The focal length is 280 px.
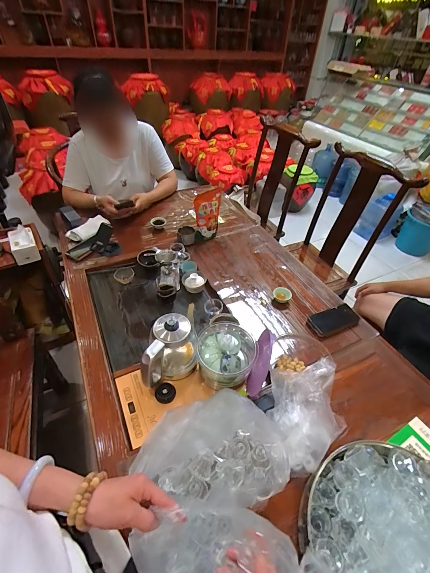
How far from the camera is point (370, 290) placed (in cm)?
126.1

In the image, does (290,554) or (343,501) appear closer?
(290,554)

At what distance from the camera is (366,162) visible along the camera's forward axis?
4.211ft

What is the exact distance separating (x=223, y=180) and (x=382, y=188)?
133.1cm

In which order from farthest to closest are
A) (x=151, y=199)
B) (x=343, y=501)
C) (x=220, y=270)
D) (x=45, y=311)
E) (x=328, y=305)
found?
1. (x=45, y=311)
2. (x=151, y=199)
3. (x=220, y=270)
4. (x=328, y=305)
5. (x=343, y=501)

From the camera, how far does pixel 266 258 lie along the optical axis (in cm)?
110.6

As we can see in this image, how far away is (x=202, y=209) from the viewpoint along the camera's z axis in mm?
1109

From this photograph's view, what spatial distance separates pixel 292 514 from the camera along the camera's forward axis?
1.800ft

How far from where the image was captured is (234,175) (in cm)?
248.8

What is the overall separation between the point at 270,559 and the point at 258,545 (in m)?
0.026

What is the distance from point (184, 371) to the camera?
75.3cm

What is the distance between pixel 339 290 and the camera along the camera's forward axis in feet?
4.577

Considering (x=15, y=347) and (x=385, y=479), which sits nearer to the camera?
(x=385, y=479)

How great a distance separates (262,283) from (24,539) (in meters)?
0.868

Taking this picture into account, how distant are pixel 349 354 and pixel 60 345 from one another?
55.56 inches

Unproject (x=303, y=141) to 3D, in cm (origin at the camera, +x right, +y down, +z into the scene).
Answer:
(46.8, -76.6, 147.3)

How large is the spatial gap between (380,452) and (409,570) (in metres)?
0.197

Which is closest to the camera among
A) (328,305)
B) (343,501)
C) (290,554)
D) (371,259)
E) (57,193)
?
(290,554)

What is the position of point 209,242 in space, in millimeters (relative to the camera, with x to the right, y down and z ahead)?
(-24, -186, 1184)

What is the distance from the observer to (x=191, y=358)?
2.462 ft

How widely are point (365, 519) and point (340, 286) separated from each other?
1.065 m

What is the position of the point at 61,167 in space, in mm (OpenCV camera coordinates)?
(-1120, -869, 2031)

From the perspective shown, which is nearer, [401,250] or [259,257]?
[259,257]
